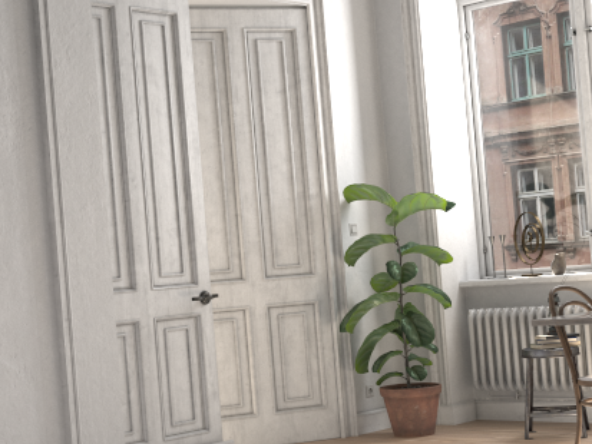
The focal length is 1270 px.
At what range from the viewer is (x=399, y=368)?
8.79 metres

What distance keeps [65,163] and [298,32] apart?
2.25m

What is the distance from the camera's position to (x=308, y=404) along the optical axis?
821 centimetres

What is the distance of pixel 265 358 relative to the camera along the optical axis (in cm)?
808

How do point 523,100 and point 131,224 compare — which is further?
point 523,100

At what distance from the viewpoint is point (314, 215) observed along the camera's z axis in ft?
27.2

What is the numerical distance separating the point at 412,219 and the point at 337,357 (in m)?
1.13

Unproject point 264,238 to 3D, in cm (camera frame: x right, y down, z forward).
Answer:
(-20, 11, 815)

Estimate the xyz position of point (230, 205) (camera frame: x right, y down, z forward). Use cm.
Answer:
(-42, -10, 807)

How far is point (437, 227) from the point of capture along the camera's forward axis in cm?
864

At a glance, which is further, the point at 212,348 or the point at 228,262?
the point at 228,262

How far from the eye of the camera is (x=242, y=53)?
8156 mm

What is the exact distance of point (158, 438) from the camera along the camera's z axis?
7.08m

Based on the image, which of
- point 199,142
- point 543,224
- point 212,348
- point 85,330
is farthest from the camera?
point 543,224

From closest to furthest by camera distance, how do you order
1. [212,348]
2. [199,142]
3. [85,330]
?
[85,330] → [212,348] → [199,142]

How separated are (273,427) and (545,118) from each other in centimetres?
274

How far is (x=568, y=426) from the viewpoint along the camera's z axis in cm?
815

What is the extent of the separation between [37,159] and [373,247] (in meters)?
2.57

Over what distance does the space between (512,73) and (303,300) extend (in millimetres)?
2143

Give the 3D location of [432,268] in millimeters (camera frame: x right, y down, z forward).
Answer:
(902, 314, 8650)

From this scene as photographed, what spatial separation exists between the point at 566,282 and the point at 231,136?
2.33m

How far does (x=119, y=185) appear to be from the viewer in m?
7.05
